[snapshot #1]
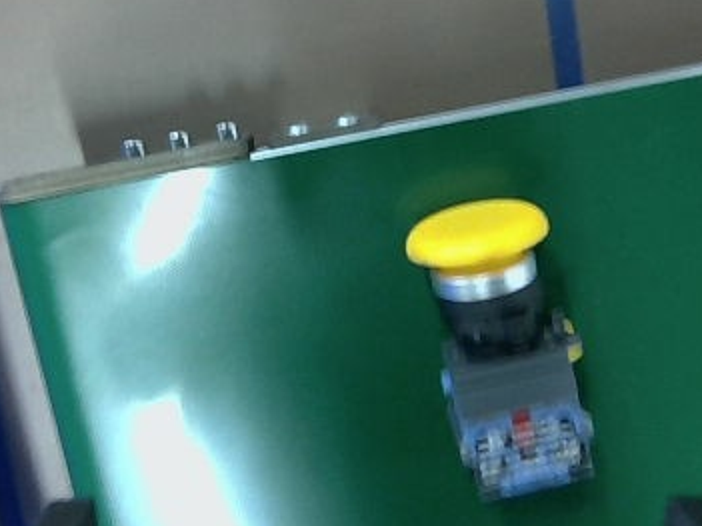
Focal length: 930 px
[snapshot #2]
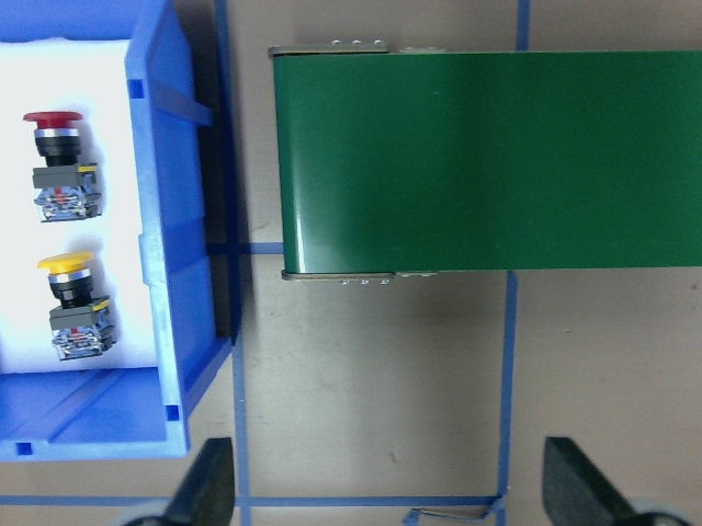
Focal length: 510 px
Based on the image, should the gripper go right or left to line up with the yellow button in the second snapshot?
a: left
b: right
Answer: a: left
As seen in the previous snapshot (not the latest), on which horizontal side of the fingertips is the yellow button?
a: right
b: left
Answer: a: right
